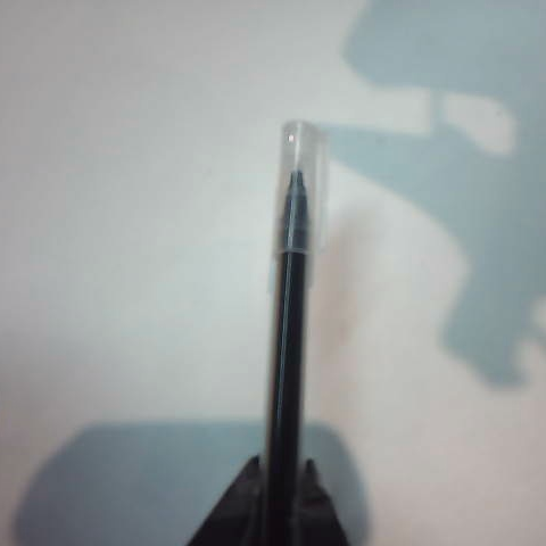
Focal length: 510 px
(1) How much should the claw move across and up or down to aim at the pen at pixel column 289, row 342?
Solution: 0.0 inches to the right / 0.5 inches up
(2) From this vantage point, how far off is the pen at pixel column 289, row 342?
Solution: around 4.3 inches
